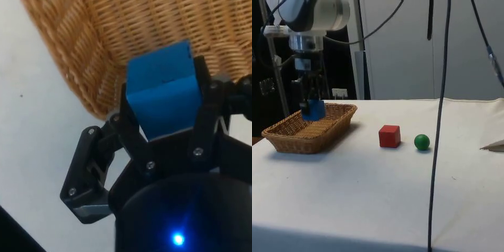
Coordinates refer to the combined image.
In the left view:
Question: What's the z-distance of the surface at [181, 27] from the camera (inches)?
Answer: Approximately 12.7 inches.

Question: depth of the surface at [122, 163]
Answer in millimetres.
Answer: Approximately 466 millimetres.

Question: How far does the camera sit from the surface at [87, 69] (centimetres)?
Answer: Approximately 32.7 centimetres.

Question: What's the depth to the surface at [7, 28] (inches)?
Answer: Approximately 14.0 inches.

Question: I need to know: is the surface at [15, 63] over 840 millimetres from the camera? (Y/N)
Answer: N.

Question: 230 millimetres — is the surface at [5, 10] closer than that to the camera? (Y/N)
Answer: N.

